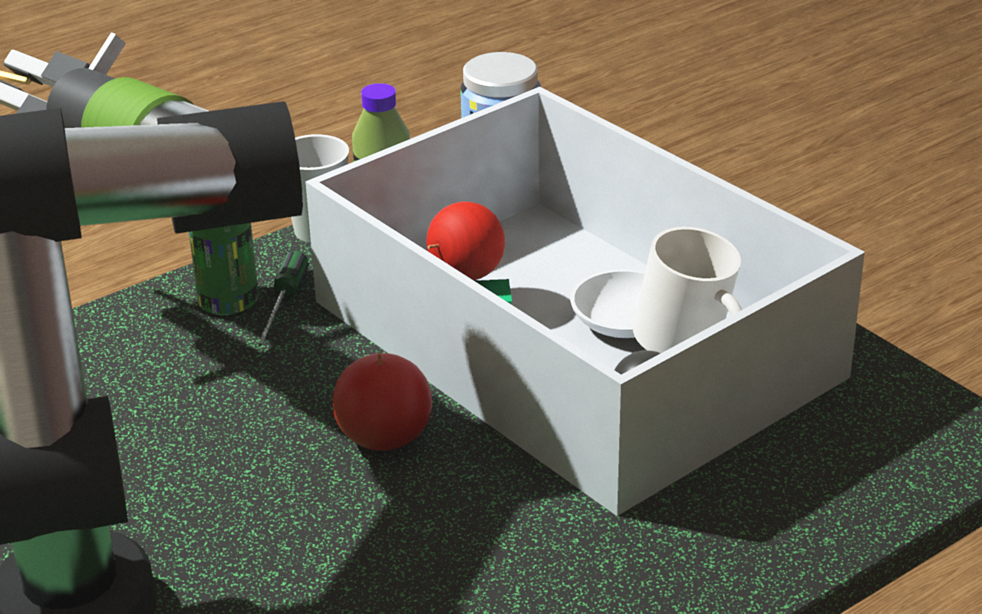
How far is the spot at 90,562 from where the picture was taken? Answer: 1.17 m.
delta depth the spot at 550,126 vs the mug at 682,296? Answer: 0.23 m.
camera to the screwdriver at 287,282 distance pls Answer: 1.54 m.
